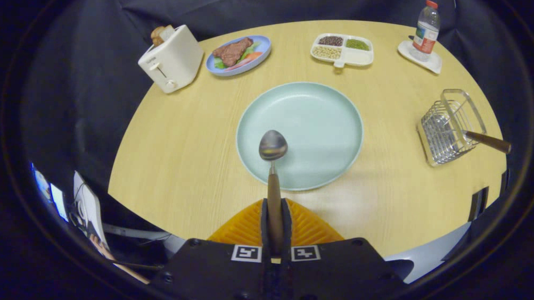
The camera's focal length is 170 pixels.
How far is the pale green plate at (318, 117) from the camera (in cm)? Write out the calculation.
Actual span ≈ 20.4 cm
Opposite edges: (236, 136), (363, 136)
Span in the image = 363 - 236 = 127 px
Depth = focal length × actual span / span in the image = 170 × 20.4 / 127 = 27.3 cm
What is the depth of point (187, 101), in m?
0.409
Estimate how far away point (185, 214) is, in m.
0.232
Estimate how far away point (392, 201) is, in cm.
18.2
